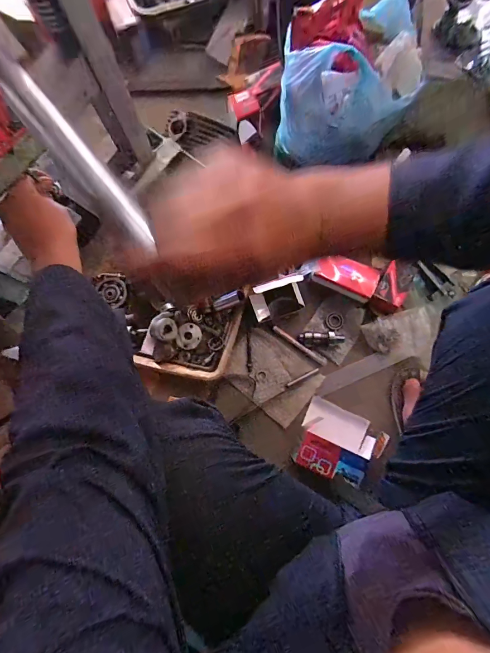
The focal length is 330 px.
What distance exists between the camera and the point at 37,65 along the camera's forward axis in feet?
1.19

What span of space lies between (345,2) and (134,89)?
1.901ft

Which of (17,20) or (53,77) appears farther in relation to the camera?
(53,77)

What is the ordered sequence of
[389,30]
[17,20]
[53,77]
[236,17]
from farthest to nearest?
[236,17] → [389,30] → [53,77] → [17,20]

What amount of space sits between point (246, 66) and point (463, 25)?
472 mm

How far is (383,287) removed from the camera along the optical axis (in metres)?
0.68

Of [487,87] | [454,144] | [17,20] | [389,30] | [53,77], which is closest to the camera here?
[17,20]

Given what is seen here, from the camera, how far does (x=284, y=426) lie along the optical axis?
69.0 cm

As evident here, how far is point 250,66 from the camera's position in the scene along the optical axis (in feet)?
2.75

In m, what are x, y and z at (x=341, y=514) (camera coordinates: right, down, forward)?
(0.129, 0.252, 0.448)

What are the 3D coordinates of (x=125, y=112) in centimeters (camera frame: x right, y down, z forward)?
(-18.0, -32.2, 50.4)

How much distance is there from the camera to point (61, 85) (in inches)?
15.22

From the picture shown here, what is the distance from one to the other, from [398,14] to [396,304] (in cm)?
46.8

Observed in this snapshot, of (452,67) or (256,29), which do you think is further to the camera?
(256,29)

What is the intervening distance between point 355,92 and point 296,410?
0.56m

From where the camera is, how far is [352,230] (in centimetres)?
23.4

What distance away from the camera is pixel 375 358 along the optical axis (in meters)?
0.70

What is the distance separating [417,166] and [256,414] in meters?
0.63

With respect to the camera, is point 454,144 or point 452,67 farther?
point 454,144

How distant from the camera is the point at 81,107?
412 millimetres

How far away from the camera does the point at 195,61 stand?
82.2 cm

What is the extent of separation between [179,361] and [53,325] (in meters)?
0.38

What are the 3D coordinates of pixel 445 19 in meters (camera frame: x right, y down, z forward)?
(0.353, -0.540, 0.589)
